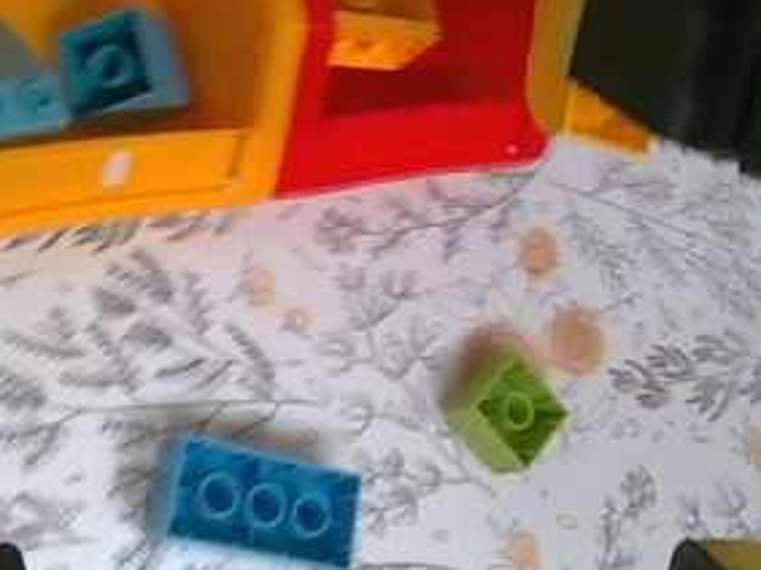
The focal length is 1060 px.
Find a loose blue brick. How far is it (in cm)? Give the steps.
Position in the image: (257, 498)
Opposite edges: (250, 552), (269, 451)
Span in pixels = √((269 - 250)² + (552 - 451)²) = 103 px
Actual span ≈ 3.1 cm
Depth = focal length · actual span / span in pixels = 1060 · 3.1 / 103 = 31.9 cm
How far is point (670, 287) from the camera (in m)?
0.467
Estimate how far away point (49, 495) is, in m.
0.320
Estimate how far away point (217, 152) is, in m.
0.333
